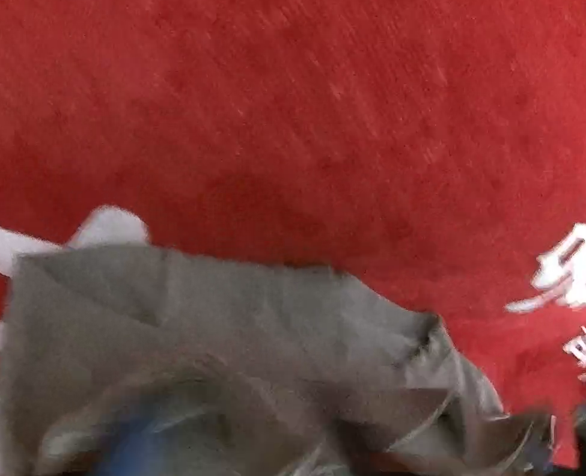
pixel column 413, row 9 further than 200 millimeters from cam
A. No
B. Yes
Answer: A. No
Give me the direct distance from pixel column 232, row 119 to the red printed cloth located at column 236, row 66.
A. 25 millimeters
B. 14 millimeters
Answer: A. 25 millimeters
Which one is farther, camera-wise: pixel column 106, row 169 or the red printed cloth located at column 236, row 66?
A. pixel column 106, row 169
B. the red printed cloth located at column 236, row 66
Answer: A. pixel column 106, row 169
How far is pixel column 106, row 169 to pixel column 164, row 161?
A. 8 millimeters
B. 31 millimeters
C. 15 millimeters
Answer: B. 31 millimeters
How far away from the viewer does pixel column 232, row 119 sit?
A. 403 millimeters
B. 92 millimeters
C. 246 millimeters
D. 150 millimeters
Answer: D. 150 millimeters
